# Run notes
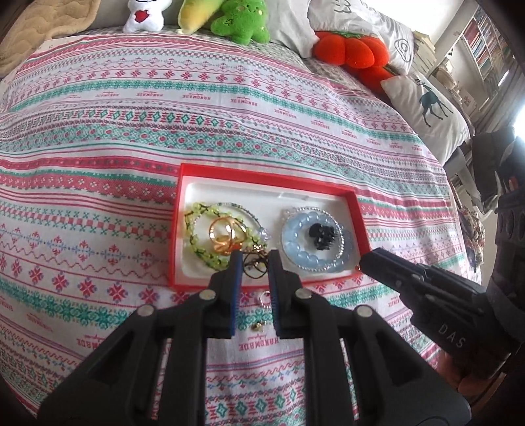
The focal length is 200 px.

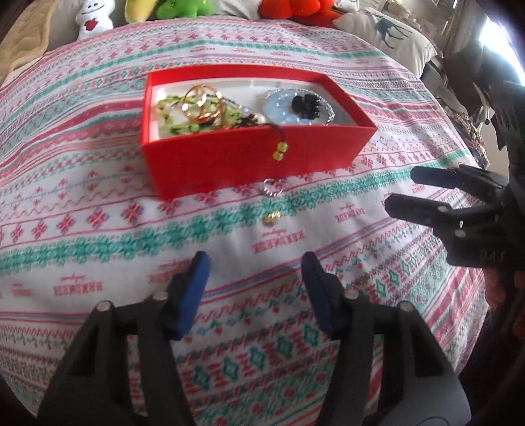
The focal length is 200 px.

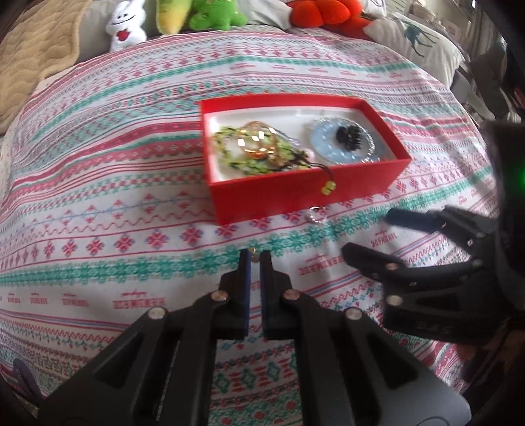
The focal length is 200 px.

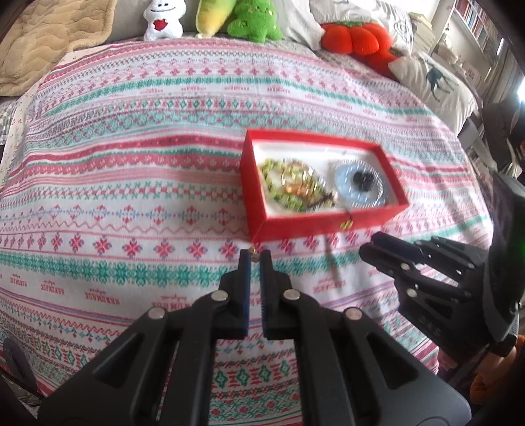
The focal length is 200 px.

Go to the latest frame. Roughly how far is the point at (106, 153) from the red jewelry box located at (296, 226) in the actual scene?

8.7 inches

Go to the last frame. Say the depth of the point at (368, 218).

7.1 inches

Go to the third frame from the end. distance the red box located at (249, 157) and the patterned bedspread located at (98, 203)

4.5 inches

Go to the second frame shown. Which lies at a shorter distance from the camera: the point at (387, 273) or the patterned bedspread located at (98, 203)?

the patterned bedspread located at (98, 203)

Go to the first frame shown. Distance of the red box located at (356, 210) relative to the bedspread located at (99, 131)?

11.7 inches

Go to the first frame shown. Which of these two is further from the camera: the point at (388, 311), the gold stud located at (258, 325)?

the point at (388, 311)

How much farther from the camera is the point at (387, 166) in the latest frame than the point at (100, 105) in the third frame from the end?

2.6 inches

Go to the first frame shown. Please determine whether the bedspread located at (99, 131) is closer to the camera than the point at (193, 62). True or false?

true

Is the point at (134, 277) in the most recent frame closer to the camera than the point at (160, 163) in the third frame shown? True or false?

true

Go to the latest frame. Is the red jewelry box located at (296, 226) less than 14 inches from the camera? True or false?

true

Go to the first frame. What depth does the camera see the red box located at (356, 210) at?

7.8 inches

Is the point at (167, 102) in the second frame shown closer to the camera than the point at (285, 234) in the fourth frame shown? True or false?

true

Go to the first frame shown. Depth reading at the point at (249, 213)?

6.6 inches

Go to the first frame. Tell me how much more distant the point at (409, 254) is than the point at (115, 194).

4.4 inches

